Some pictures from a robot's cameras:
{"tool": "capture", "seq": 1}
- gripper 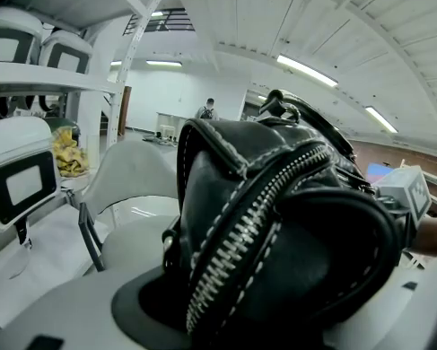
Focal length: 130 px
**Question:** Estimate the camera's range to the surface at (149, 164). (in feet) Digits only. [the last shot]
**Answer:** 2.2

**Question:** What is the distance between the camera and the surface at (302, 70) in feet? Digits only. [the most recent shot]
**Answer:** 6.1

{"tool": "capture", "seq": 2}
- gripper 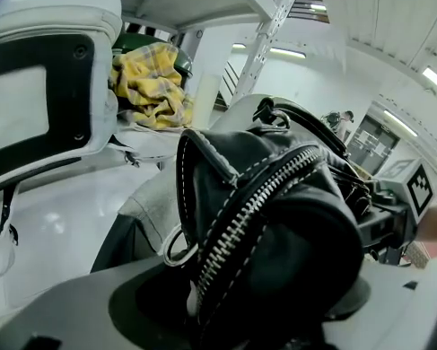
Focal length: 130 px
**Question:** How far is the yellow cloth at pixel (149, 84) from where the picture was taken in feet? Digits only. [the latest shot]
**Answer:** 0.9

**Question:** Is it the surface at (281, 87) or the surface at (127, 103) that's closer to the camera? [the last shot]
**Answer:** surface at (127, 103)

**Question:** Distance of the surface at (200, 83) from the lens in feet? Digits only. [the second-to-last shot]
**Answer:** 12.6

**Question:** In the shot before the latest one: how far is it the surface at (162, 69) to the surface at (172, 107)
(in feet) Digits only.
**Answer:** 4.4

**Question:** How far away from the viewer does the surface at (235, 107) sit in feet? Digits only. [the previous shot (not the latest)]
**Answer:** 13.4

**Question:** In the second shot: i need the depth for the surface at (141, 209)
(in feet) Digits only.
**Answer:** 0.4

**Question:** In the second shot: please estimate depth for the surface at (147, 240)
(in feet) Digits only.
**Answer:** 0.5

